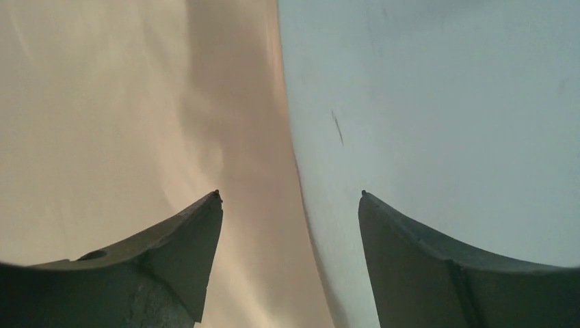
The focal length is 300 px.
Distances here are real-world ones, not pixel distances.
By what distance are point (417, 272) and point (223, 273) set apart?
287 millimetres

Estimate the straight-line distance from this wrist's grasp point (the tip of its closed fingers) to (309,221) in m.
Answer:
0.127

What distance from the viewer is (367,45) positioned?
201mm

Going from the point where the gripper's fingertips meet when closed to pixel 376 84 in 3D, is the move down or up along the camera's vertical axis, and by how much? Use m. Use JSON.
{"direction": "up", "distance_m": 0.074}

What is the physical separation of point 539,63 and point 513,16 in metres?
0.034

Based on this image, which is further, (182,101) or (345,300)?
(345,300)

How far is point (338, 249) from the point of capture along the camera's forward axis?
0.274 meters

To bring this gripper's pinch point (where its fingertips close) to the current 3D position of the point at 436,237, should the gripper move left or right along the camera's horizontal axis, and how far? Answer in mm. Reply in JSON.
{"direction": "right", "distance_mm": 46}

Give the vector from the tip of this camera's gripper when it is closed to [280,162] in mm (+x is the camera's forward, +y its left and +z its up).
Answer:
(105, 9, 18)

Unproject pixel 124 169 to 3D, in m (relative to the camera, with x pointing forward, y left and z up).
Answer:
(0.307, 0.176, -0.006)

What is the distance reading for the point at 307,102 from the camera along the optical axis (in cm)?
22.8

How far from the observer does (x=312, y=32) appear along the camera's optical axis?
0.680 feet

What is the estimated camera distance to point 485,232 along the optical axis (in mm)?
231

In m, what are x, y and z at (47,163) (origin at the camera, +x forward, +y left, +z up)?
(0.335, 0.282, 0.001)

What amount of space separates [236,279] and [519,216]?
272 mm

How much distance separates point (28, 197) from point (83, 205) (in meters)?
0.090

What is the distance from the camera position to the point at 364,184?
0.795ft

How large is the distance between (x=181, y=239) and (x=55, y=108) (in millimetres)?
301

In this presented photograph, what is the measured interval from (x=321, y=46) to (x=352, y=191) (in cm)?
11.8

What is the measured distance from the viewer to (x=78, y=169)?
326 millimetres

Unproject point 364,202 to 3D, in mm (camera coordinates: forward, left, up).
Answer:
(141, -34, -18)

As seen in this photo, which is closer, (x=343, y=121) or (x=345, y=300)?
(x=343, y=121)

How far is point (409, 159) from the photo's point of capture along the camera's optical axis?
8.84 inches

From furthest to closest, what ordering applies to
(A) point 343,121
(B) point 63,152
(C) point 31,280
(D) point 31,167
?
(D) point 31,167 > (B) point 63,152 > (A) point 343,121 > (C) point 31,280

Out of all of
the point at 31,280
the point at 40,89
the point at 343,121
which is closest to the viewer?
the point at 31,280

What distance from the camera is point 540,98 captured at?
18.7cm
